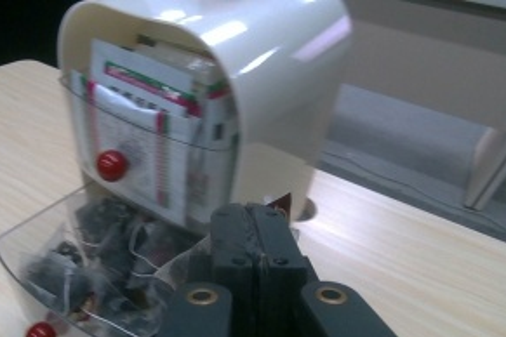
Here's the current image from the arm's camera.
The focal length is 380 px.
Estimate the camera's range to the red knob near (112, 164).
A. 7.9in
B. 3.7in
A
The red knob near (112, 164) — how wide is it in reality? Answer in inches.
0.6in
